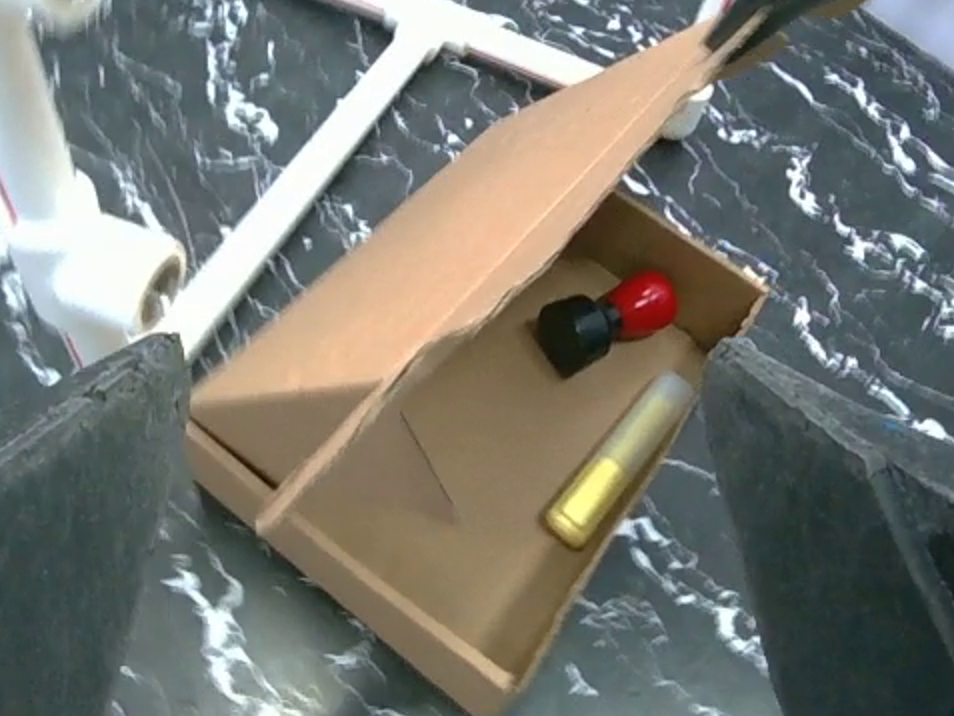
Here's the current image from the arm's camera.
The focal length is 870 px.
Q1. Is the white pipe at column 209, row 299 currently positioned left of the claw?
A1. Yes.

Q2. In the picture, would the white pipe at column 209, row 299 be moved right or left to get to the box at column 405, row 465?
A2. right

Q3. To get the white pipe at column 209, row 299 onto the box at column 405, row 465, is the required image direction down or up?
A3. down

